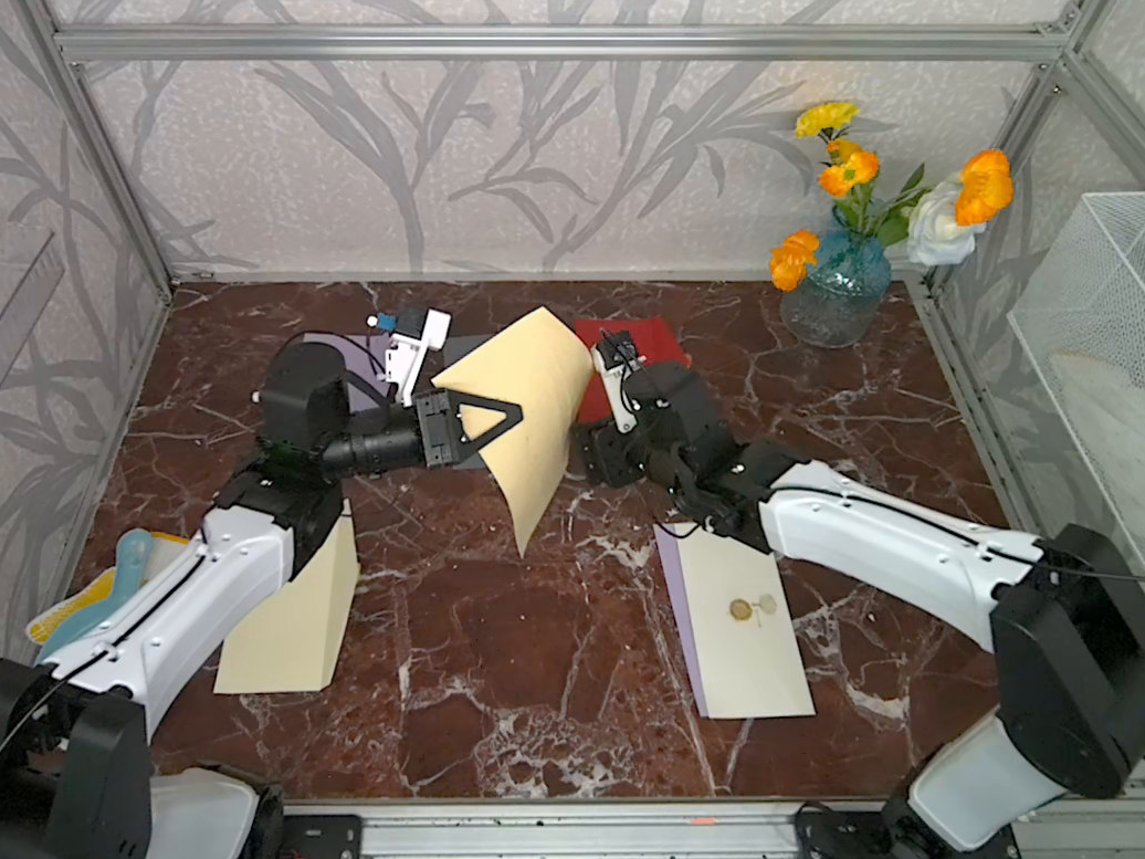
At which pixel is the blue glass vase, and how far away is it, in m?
(843, 299), 1.075 m
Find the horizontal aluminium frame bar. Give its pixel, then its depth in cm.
(71, 43), 95.0 cm
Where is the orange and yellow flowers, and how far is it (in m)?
(941, 224), 0.829 m
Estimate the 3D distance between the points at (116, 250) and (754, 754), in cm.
102.9
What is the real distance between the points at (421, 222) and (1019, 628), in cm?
92.4
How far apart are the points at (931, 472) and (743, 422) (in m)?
0.235
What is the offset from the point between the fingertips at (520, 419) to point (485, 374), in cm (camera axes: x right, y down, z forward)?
-3.1, -4.1, 0.3
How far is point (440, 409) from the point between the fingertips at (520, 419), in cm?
9.3
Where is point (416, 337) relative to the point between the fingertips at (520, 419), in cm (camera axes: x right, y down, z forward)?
-9.1, -7.4, -2.6
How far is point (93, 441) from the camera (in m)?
1.094
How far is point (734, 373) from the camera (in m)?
1.126
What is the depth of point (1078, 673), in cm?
44.8
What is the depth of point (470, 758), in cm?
81.1
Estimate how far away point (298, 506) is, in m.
0.614
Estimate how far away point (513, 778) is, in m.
0.798
